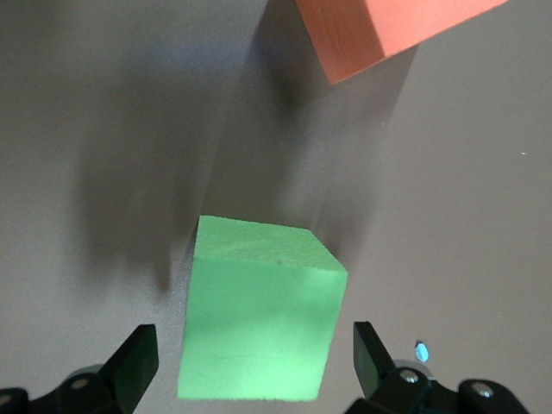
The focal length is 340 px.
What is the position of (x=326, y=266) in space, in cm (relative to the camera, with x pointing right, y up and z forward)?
(1.9, -2.3, 13.4)

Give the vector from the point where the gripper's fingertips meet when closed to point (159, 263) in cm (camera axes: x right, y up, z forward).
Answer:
(-5.2, 3.1, 1.2)

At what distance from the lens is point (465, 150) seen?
0.657ft

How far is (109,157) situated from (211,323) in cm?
9.7

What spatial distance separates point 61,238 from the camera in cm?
16.4

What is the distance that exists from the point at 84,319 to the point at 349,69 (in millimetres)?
182

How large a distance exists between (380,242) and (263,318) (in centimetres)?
10.0

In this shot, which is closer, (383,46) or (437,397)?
(437,397)

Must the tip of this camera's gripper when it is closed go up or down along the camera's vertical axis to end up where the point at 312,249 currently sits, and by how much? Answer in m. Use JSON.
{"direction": "up", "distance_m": 0.041}

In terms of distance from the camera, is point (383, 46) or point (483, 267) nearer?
point (383, 46)

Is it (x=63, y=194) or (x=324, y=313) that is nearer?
(x=324, y=313)

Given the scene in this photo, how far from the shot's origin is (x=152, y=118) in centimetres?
16.3

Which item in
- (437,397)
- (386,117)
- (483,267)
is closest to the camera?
(437,397)

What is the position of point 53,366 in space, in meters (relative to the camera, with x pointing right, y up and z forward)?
(-0.117, -0.083, 0.173)

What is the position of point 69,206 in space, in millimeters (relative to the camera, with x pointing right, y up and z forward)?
(-102, 1, 162)

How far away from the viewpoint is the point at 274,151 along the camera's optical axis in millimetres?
178

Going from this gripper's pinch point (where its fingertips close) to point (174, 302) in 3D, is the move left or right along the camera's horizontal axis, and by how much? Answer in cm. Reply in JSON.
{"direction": "left", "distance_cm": 4.5}

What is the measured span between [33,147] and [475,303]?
0.889ft

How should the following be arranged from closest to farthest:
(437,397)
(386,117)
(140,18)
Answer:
(437,397)
(140,18)
(386,117)

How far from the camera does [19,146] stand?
0.504 feet

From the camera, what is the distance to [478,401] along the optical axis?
9.2 centimetres

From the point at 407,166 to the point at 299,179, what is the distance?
0.215ft

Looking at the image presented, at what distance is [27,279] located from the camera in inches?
6.45

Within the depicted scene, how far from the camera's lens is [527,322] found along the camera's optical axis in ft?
0.759

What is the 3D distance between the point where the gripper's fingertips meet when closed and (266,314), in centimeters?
4.2

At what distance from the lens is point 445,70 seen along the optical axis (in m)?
0.190

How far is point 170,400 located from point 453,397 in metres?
0.154
